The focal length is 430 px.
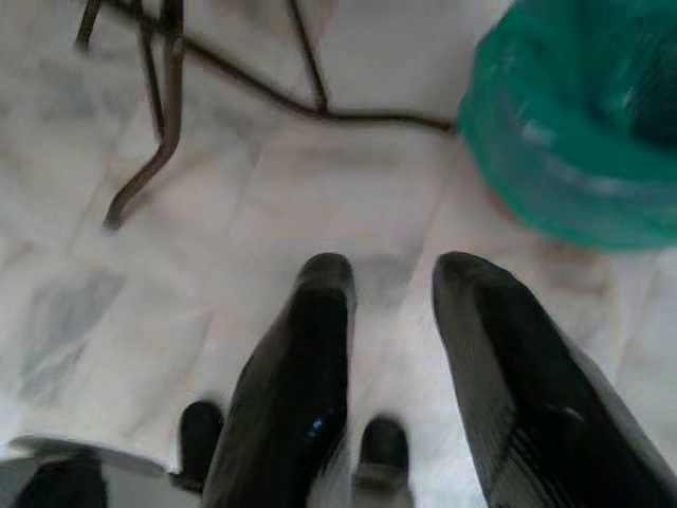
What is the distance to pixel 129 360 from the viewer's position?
0.720 metres

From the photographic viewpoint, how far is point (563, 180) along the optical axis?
412 mm

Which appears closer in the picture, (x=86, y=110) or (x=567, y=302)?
(x=567, y=302)

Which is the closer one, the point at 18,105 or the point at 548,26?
the point at 548,26

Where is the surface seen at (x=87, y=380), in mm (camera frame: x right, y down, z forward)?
(-430, 220, 725)

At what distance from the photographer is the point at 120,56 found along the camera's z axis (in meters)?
0.882

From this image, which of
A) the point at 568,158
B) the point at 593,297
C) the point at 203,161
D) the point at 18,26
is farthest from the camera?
the point at 18,26

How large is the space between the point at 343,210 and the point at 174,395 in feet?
1.349

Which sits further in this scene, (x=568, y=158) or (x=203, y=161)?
(x=203, y=161)

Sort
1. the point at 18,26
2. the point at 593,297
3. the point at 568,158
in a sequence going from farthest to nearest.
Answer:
the point at 18,26, the point at 593,297, the point at 568,158

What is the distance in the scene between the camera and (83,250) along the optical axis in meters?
0.793

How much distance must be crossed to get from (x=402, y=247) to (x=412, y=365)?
18.8 centimetres

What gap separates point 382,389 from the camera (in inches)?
25.69

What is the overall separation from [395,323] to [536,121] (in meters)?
0.368

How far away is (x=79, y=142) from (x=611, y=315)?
101.0 cm

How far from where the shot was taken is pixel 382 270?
70.1 centimetres

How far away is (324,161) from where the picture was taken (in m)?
0.762

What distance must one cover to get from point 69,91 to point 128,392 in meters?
0.630

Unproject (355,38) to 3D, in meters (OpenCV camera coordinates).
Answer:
(0.031, -0.420, 0.845)

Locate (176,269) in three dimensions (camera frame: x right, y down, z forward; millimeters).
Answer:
(-287, 32, 749)

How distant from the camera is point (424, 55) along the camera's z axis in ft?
2.723

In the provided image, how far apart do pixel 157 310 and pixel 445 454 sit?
1.701ft

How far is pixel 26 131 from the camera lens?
0.883 m
